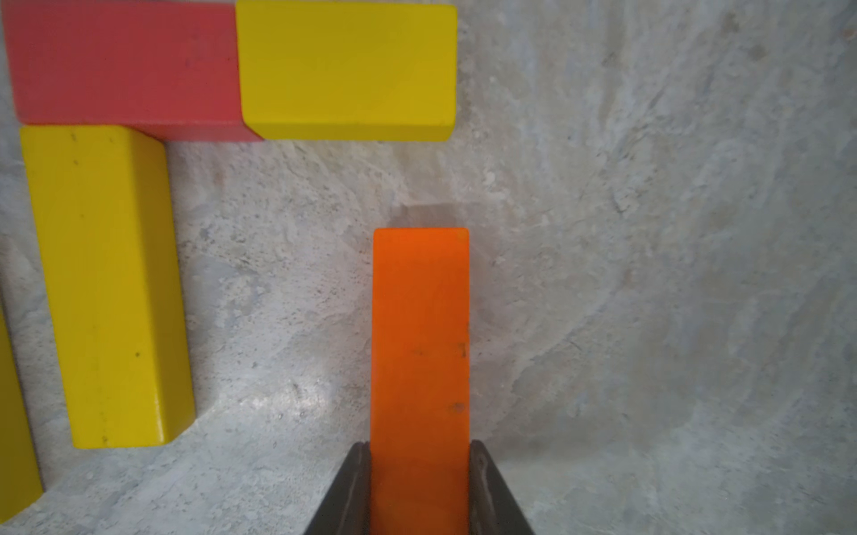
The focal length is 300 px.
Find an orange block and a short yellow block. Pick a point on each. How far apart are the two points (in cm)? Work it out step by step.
Orange block: pixel (420, 324), depth ≈ 8.6 cm
Short yellow block: pixel (346, 69), depth ≈ 8.7 cm
Offset in the image plane ≈ 7.2 cm
Depth offset = 8.7 − 8.6 = 0.1 cm
Distance = √(offset in the image plane² + depth offset²) = √(7.2² + 0.1²) = 7.2 cm
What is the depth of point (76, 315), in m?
0.091
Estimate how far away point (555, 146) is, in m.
0.105
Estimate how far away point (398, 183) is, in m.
0.104
